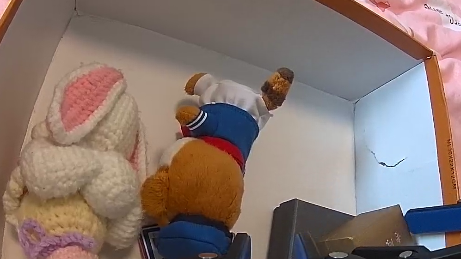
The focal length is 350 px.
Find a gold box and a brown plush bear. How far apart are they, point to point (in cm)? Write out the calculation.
Gold box: at (372, 227), depth ~ 22.7 cm
Brown plush bear: at (205, 170), depth ~ 19.4 cm
Difference in the image plane ~ 11.4 cm
Depth difference = 22.7 - 19.4 = 3.3 cm
Distance = sqrt(difference in the image plane**2 + depth difference**2) = sqrt(11.4**2 + 3.3**2) = 11.9 cm
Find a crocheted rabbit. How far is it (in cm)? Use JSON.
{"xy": [76, 156], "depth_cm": 14.0}
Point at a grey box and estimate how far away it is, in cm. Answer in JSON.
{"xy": [298, 220], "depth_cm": 24.9}
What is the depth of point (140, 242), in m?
0.21
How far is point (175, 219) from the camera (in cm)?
18.4
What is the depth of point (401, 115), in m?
0.30
